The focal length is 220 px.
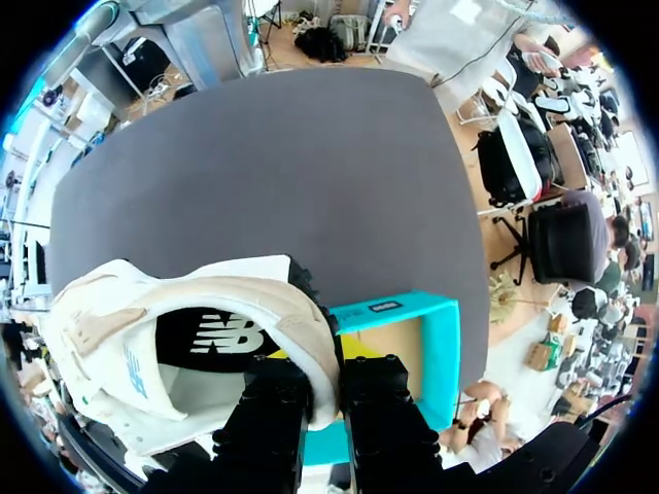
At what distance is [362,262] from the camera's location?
440mm

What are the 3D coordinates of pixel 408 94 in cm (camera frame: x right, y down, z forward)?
(23.8, -46.6, 48.5)

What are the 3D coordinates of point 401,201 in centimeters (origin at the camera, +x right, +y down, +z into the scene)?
(16.4, -11.4, 45.7)

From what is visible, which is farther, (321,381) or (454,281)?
(454,281)

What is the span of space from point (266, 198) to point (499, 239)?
1.737m

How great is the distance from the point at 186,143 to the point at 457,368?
2.551 ft

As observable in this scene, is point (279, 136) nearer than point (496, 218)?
Yes

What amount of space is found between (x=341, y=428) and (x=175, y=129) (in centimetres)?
85.6

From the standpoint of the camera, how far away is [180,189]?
41.2 centimetres

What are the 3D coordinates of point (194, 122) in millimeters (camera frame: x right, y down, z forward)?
(-354, -343, 422)

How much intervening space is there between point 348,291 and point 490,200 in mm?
998

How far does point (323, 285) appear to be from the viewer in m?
0.430

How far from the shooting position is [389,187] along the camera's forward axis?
45.6cm

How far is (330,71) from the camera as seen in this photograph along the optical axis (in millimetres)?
467

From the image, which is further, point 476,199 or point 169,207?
point 476,199

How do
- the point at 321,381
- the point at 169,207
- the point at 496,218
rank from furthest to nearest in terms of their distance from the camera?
the point at 496,218 > the point at 169,207 > the point at 321,381

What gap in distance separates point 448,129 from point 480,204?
3.762 ft

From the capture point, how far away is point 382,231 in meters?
0.448

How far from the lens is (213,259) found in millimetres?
412

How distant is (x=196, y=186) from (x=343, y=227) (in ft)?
1.139

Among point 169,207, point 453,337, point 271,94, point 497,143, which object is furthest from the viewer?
point 497,143

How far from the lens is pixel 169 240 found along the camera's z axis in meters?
0.403

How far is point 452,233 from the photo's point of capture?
46.5cm
